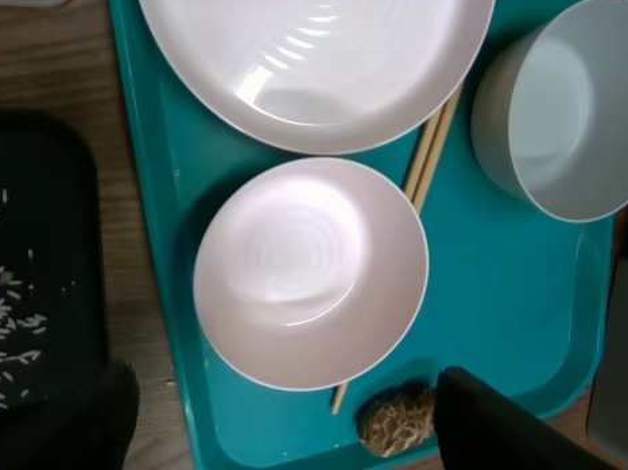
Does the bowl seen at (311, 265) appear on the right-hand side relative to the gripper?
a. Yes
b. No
a
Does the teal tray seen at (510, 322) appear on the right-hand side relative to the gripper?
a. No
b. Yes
b
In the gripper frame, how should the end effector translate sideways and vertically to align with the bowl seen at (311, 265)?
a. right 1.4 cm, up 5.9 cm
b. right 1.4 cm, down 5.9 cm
b
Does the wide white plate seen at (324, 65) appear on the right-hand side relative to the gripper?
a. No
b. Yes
b
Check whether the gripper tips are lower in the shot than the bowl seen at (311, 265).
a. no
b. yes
b
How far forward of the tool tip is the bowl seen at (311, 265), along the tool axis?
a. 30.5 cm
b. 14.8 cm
b
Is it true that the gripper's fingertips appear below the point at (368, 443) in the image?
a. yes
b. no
b
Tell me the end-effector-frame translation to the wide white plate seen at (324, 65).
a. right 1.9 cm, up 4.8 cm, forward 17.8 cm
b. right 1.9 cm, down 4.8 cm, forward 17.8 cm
a
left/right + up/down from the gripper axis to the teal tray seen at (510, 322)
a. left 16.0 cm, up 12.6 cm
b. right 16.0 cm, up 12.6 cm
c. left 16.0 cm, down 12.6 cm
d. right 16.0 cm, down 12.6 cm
d
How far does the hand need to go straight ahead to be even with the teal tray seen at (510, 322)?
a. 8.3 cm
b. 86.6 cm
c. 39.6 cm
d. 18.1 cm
d
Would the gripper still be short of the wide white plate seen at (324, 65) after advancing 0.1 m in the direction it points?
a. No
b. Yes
b
